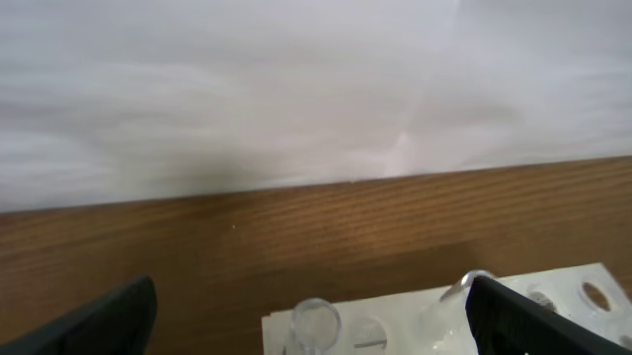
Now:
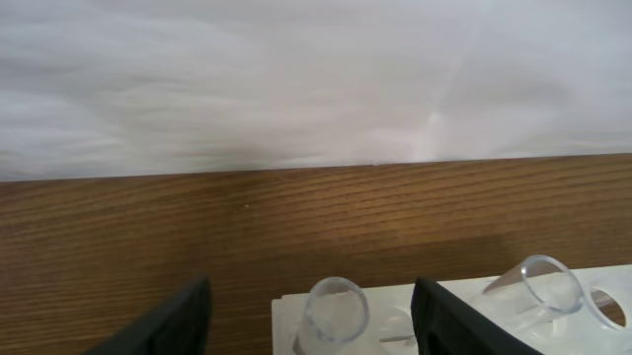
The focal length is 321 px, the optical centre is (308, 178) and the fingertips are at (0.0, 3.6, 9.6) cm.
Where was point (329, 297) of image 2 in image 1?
[310, 313]
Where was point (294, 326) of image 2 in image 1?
[282, 340]
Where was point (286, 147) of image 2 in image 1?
[269, 169]
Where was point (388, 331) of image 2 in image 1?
[363, 338]
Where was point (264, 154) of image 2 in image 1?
[248, 176]
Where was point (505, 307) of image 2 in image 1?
[457, 311]
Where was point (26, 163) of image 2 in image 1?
[20, 194]
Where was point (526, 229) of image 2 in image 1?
[489, 235]
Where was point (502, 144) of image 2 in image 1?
[464, 158]
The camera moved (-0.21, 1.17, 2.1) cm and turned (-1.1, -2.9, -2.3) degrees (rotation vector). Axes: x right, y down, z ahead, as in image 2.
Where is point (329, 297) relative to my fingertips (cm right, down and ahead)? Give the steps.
In image 1: (310, 313)
Lens distortion: small
Corrected for the turn = (310, 313) rotated by (1.1, 2.9, 2.3) degrees = (321, 306)
Disparity in y = 306 - 297 = 9 px, too small to triangulate
Estimated depth ≈ 11.2 cm
Right of the camera = (x - centre x) · depth / focal length = (329 - 308) · 11.2 / 321 = 0.7 cm
Down from the camera = (y - centre y) · depth / focal length = (297 - 178) · 11.2 / 321 = 4.2 cm
Offset = (right, down, depth) - fingertips = (0.7, 4.2, 11.2) - (0.0, 3.6, 9.6) = (0.7, 0.6, 1.6) cm
Would closing now pinch that exact spot? maybe
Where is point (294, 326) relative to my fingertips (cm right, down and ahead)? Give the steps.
In image 1: (282, 340)
Lens distortion: small
Corrected for the turn = (282, 340) rotated by (1.1, 2.9, 2.3) degrees = (292, 331)
Disparity in y = 331 - 326 = 5 px, too small to triangulate
Estimated depth ≈ 11.5 cm
Right of the camera = (x - centre x) · depth / focal length = (294 - 308) · 11.5 / 321 = -0.5 cm
Down from the camera = (y - centre y) · depth / focal length = (326 - 178) · 11.5 / 321 = 5.3 cm
Offset = (right, down, depth) - fingertips = (-0.5, 5.3, 11.5) - (0.0, 3.6, 9.6) = (-0.5, 1.7, 1.9) cm
Would closing now pinch that exact spot? no
